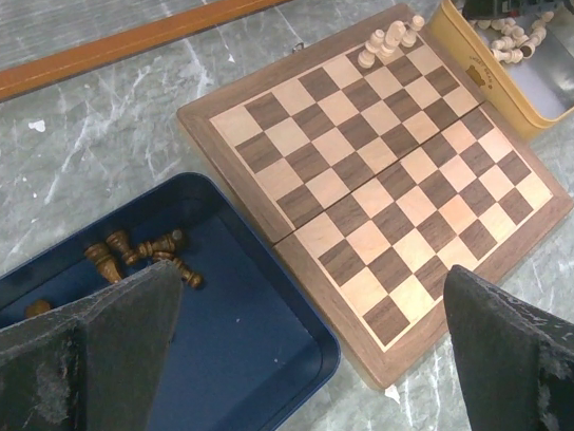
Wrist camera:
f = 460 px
end effector tip to the navy tray at [232, 362] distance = 0.233 metres
